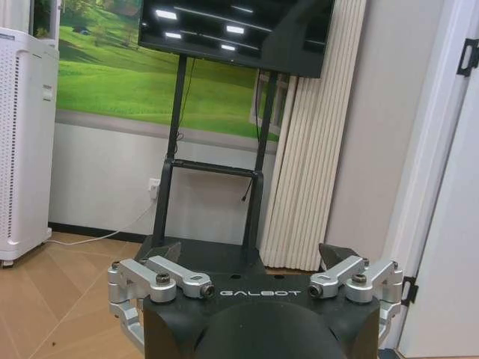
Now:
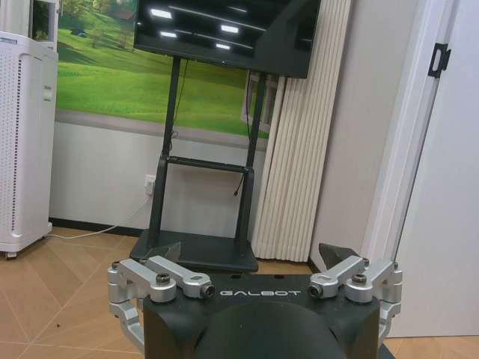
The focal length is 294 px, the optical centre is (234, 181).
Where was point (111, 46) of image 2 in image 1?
[114, 44]
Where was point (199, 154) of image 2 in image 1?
[205, 157]
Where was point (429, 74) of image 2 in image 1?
[459, 72]
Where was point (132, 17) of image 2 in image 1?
[136, 14]
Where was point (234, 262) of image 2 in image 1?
[242, 271]
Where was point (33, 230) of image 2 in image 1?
[31, 236]
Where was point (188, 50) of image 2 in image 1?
[195, 48]
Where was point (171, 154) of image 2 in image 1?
[176, 157]
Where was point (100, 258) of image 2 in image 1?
[101, 266]
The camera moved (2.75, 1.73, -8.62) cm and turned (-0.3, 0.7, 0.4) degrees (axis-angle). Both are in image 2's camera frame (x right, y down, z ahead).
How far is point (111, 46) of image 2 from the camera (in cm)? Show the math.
In image 1: (114, 44)
Lens distortion: small
Without the rotation = (114, 44) rotated by (0.3, -0.7, -0.4) degrees = (109, 42)
Disparity in y = 42 − 46 = -4 px, too small to triangulate
Estimated depth ≈ 176.3 cm
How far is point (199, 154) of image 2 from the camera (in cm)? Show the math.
In image 1: (205, 157)
Lens distortion: small
Without the rotation = (205, 157) rotated by (0.3, -0.7, -0.4) degrees = (201, 156)
Disparity in x = 201 − 199 = 2 px, too small to triangulate
Estimated depth ≈ 191.0 cm
